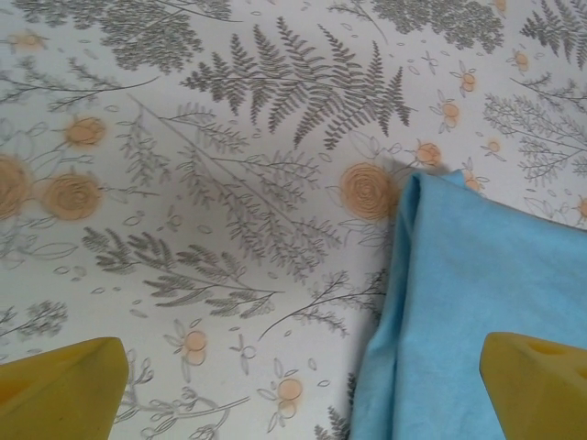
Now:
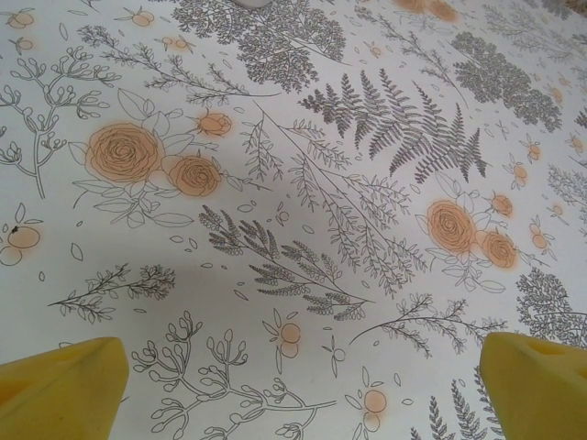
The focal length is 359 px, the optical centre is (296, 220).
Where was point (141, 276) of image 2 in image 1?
[29, 316]
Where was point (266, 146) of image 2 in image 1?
[148, 145]
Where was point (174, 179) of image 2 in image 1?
[49, 205]
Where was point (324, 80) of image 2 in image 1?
[209, 48]
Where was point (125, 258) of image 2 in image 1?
[9, 302]
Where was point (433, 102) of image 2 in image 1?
[344, 46]
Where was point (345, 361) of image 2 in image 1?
[255, 357]
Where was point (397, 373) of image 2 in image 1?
[312, 358]
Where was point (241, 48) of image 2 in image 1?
[105, 29]
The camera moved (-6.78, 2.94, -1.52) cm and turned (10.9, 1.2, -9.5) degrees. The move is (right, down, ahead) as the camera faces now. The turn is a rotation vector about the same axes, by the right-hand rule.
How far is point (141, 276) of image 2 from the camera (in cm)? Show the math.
In image 1: (29, 316)
Lens distortion: small
Without the rotation = (29, 316) rotated by (-10.9, -1.2, 9.5) degrees = (-19, 345)
Shift in x = -19 − 141 = -160 px
Pixels from centre = -19 − 296 = -315 px
Depth = (focal length × move right − pixels from centre × move ahead) / shift = (359 × (-6.78) − (-315) × (-1.52)) / (-160) = (-2434.02 − 478.8) / (-160) = -2912.82 / (-160) = 18.2 cm
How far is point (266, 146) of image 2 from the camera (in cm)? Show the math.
In image 1: (148, 145)
Lens distortion: small
Without the rotation = (148, 145) rotated by (-10.9, -1.2, 9.5) degrees = (152, 190)
Shift in x = 152 − 266 = -114 px
Pixels from centre = 152 − 296 = -144 px
Depth = (focal length × move right − pixels from centre × move ahead) / shift = (359 × (-6.78) − (-144) × (-1.52)) / (-114) = (-2434.02 − 218.88) / (-114) = -2652.9 / (-114) = 23.3 cm
